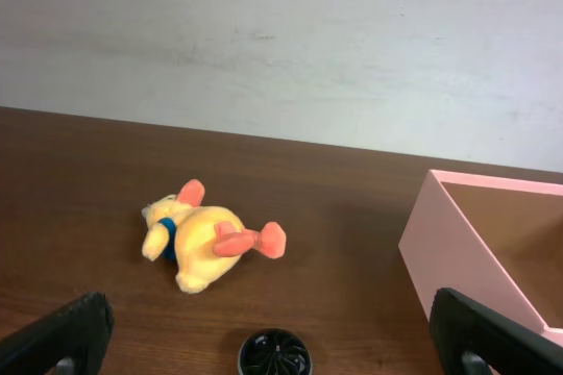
<question>Can you tell me which way the gripper should slide sideways to line up with the yellow-orange plush toy? Answer in JSON.</question>
<answer>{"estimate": "left"}</answer>
<question>Quick one: in the image, is the black round disc down or up from the yellow-orange plush toy? Answer in JSON.</question>
<answer>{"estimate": "down"}</answer>
<question>Assess: does a 8 centimeters forward motion of the gripper leave the fingertips short of the yellow-orange plush toy? Answer in JSON.</question>
<answer>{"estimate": true}</answer>
